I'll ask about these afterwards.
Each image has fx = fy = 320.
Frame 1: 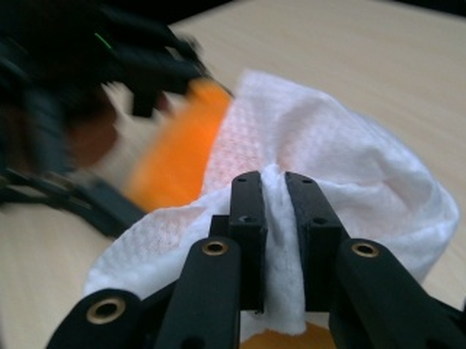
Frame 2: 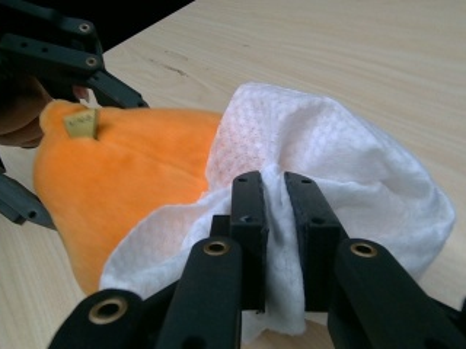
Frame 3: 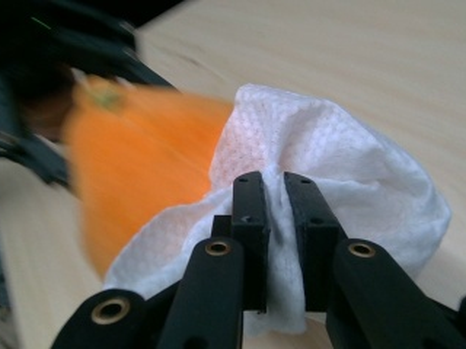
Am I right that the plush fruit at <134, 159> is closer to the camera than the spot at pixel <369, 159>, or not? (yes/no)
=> No
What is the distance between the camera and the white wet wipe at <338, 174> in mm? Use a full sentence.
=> Relative to the camera, the white wet wipe at <338, 174> sits at a depth of 119 mm.
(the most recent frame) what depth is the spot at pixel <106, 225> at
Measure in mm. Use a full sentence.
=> The spot at pixel <106, 225> has a depth from the camera of 126 mm.
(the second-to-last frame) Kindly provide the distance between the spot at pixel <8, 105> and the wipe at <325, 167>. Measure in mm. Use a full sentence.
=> The real-world distance between the spot at pixel <8, 105> and the wipe at <325, 167> is approximately 177 mm.
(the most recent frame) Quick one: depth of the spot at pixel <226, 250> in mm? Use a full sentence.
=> The z-distance from the camera to the spot at pixel <226, 250> is 69 mm.
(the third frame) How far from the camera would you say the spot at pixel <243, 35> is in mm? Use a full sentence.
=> From the lens, the spot at pixel <243, 35> is about 393 mm away.
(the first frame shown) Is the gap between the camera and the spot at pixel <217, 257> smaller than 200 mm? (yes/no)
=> Yes
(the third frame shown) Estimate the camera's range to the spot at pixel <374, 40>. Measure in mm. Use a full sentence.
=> The spot at pixel <374, 40> lies at roughly 305 mm from the camera.
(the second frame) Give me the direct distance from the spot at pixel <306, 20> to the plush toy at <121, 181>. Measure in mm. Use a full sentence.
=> The straight-line distance between the spot at pixel <306, 20> and the plush toy at <121, 181> is 357 mm.
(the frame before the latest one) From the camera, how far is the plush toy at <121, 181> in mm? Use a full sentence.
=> In camera coordinates, the plush toy at <121, 181> has a depth of 120 mm.
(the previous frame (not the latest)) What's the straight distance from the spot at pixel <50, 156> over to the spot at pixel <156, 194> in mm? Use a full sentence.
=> distance from the spot at pixel <50, 156> to the spot at pixel <156, 194> is roughly 51 mm
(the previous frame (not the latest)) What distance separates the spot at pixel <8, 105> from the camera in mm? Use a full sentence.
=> In camera coordinates, the spot at pixel <8, 105> has a depth of 180 mm.
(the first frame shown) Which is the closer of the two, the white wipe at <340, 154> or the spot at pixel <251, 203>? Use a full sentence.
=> Of the white wipe at <340, 154> and the spot at pixel <251, 203>, the camera is closer to the spot at pixel <251, 203>.
